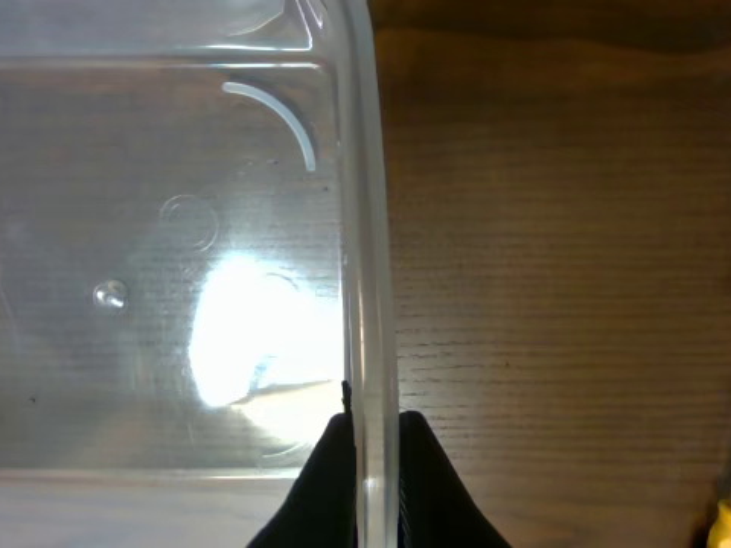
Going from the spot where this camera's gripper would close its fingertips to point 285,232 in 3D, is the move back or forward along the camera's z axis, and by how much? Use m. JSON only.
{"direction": "forward", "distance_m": 0.078}

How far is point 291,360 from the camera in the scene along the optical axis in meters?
0.189

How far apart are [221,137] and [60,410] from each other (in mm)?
131

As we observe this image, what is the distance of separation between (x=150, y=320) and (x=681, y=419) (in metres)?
0.210

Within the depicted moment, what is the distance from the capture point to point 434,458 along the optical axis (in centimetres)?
7.5

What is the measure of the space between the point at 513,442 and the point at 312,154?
0.448 ft

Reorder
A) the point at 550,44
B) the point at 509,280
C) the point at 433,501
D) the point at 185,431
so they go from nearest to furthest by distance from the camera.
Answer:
the point at 433,501 → the point at 550,44 → the point at 509,280 → the point at 185,431

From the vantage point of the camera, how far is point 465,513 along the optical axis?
0.061 m

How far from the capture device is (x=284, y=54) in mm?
154

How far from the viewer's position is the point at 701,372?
0.186 m

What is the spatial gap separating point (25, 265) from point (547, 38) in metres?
0.196

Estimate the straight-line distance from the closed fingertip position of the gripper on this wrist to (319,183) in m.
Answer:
0.098

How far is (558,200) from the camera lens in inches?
6.61

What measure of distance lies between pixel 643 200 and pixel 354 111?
0.103 m

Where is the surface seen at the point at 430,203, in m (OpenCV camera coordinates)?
(0.022, -0.024, 0.170)

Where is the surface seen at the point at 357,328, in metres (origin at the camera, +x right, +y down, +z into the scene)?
(-0.003, 0.020, 0.182)

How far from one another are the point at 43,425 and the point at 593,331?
22.1 centimetres

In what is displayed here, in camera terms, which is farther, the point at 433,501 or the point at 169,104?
the point at 169,104

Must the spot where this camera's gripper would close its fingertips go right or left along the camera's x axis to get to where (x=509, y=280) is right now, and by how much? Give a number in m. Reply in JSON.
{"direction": "right", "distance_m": 0.051}

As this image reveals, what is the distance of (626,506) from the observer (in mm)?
206

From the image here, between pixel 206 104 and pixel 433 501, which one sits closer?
pixel 433 501

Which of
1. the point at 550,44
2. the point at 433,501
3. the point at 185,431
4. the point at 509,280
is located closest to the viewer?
the point at 433,501

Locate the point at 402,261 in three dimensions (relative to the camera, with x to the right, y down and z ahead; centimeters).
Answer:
(1.3, -0.5, 17.6)

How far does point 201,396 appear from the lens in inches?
7.69

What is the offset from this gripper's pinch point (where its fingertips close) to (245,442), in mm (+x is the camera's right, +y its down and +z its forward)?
(-50, 34, 107)

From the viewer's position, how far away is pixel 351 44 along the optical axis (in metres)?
0.153

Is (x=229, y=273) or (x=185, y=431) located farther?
(x=185, y=431)
